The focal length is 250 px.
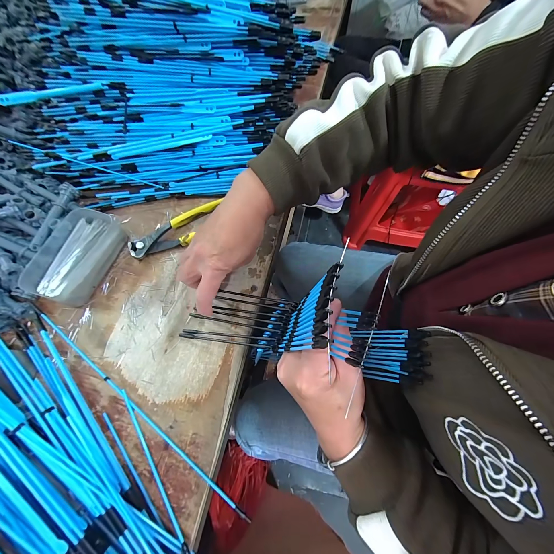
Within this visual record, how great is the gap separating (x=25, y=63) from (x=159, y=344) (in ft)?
1.869

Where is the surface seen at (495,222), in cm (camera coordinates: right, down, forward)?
(14.7, -3.7, 16.6)

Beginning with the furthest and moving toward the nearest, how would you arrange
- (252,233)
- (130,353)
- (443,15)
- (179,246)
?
(443,15) → (179,246) → (130,353) → (252,233)

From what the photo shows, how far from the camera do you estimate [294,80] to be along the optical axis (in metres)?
0.439

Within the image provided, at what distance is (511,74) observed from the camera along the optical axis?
0.167 m

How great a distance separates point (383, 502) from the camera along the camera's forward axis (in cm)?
19.9

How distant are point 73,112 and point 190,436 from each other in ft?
1.544

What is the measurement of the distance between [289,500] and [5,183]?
0.795 meters

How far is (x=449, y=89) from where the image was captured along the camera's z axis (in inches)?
7.88

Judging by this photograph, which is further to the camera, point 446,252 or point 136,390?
point 136,390

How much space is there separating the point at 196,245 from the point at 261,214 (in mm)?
75

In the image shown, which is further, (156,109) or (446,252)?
(156,109)

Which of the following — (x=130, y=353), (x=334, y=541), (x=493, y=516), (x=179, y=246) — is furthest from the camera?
(x=334, y=541)

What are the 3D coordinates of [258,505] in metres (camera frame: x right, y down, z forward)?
(-0.039, 0.484, 0.520)

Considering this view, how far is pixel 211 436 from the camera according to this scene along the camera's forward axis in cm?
24.5

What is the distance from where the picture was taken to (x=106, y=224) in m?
0.325

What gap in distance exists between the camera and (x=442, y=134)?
0.214m

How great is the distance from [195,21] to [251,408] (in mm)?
564

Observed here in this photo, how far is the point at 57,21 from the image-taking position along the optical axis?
0.360 meters

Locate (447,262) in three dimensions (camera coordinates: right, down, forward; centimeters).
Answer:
(13.4, -1.1, 19.4)

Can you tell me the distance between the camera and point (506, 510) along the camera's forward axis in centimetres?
14.2

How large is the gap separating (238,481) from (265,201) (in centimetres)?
51.3
